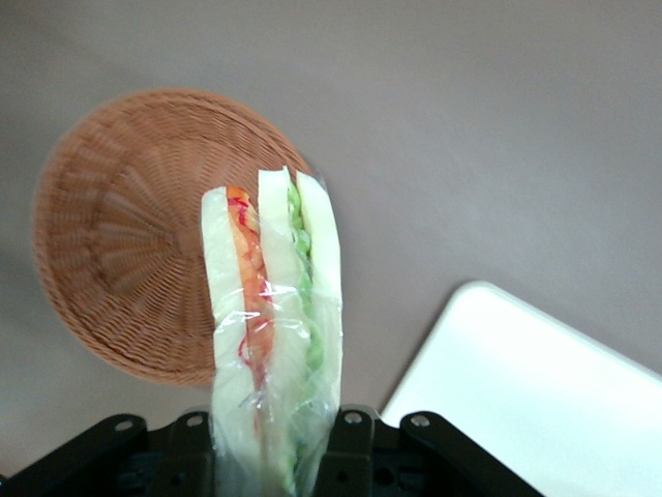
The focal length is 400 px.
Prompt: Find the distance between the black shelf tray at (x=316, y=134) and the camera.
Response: no black shelf tray visible

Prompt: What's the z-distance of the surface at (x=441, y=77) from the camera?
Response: 422 millimeters

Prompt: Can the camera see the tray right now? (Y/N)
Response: Y

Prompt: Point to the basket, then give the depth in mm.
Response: (x=125, y=238), 437 millimeters

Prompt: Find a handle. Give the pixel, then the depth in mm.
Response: not visible

